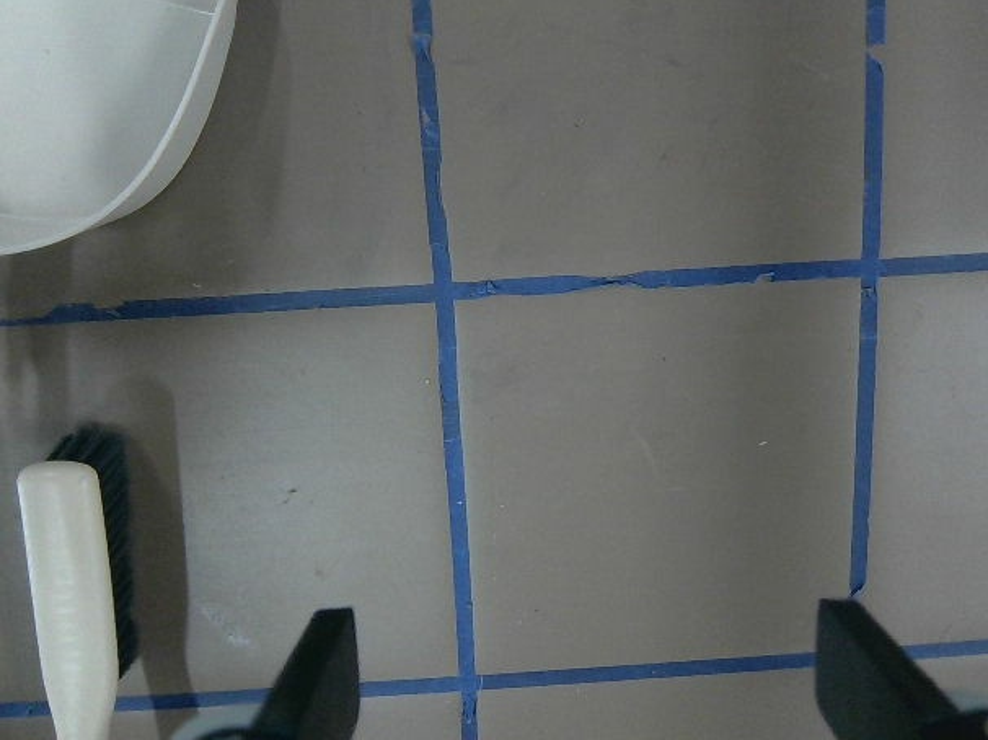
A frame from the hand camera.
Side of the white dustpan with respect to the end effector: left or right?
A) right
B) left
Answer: B)
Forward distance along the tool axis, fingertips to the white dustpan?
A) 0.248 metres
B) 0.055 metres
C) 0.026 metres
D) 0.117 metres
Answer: A)
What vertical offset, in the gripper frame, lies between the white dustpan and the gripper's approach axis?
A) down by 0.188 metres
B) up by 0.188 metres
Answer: B)
